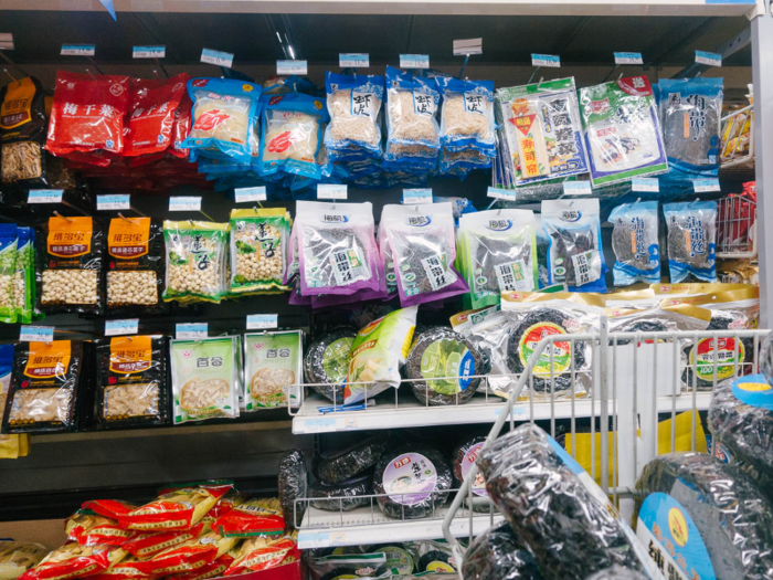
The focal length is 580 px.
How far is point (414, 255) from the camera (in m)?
1.406
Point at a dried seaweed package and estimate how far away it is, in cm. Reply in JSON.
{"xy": [497, 253], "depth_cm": 145.6}
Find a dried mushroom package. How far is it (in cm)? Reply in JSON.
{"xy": [71, 265], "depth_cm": 142.6}
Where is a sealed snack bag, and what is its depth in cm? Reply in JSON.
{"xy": [622, 130], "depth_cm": 150.9}
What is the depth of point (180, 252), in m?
1.429
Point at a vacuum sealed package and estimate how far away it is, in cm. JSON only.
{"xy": [558, 507], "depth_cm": 67.3}
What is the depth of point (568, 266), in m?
1.504
